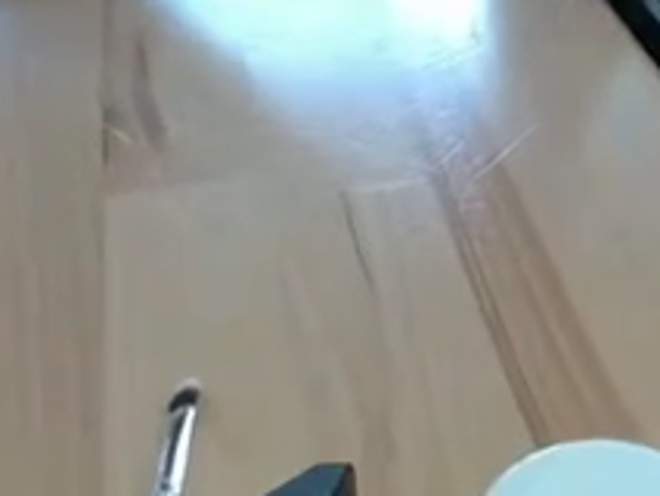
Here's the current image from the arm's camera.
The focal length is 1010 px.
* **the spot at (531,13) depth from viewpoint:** 15.1 in
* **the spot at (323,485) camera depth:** 3.9 in
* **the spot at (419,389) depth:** 9.4 in
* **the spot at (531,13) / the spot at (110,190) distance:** 6.8 in
